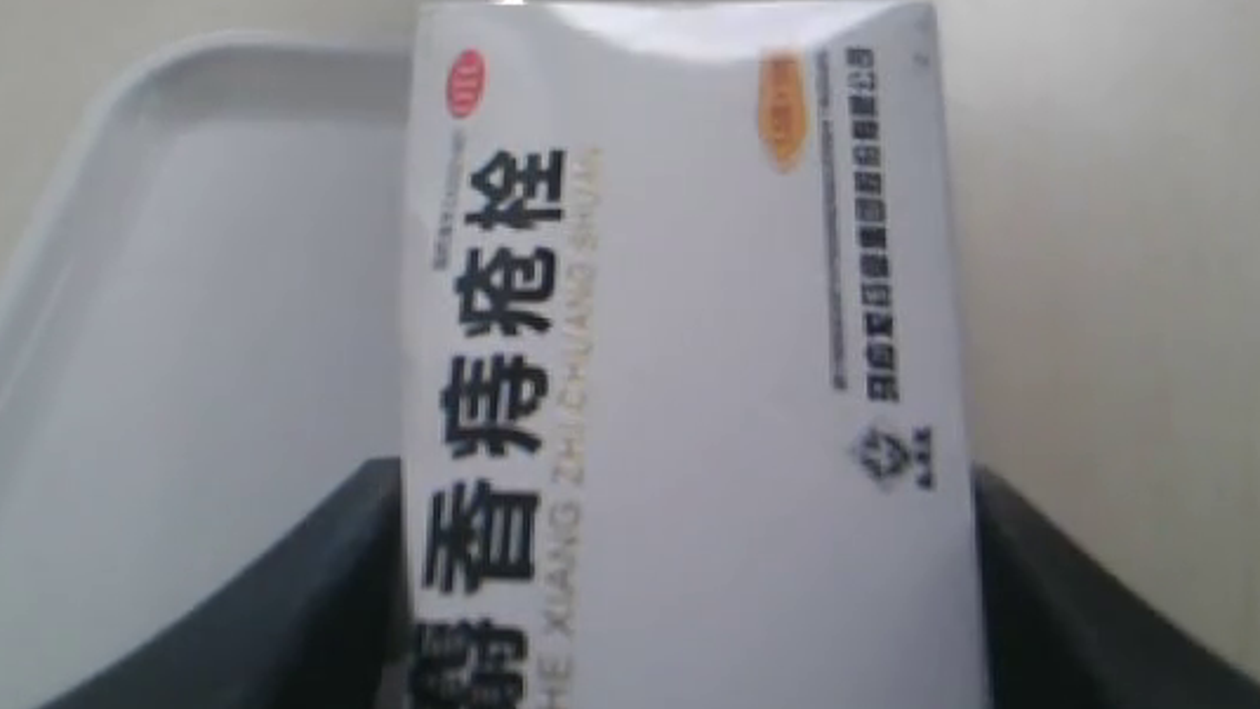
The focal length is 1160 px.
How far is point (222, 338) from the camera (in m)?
0.245
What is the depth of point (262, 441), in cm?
23.1
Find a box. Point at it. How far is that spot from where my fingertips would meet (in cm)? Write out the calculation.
Where the fingertips would meet: at (694, 546), depth: about 12.0 cm
Box: at (679, 408), depth: about 10.1 cm
Forward = object depth - fingertip depth = 10.1 - 12.0 = -1.9 cm
Right of the fingertips: about -0.2 cm
Down from the fingertips: about -1.7 cm
Total distance = sqrt(forward^2 + right^2 + down^2) = sqrt((-1.9)^2 + (-0.2)^2 + (-1.7)^2) = 2.6 cm
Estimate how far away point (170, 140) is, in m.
0.278
